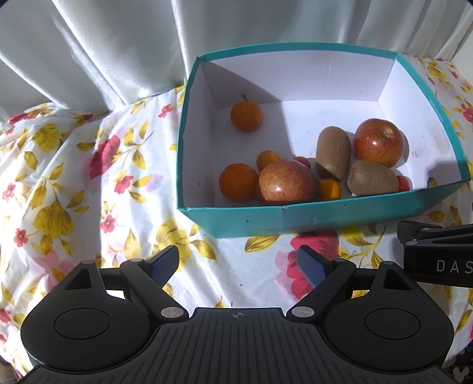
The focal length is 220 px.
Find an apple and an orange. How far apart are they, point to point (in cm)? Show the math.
Apple: pixel (378, 139), depth: about 21.3 cm
Orange: pixel (239, 179), depth: about 24.2 cm
Gap in the image plane: about 16.9 cm
Depth gap = 24.2 - 21.3 = 2.9 cm
Straight-line distance = sqrt(gap in the image plane^2 + depth gap^2) = sqrt(16.9^2 + 2.9^2) = 17.1 cm
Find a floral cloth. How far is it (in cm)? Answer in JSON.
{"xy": [87, 185], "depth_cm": 32.2}
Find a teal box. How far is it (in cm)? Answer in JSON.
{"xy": [307, 87], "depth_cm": 28.5}
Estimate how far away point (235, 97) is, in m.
0.31
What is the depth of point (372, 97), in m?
0.29
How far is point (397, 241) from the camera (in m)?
0.22
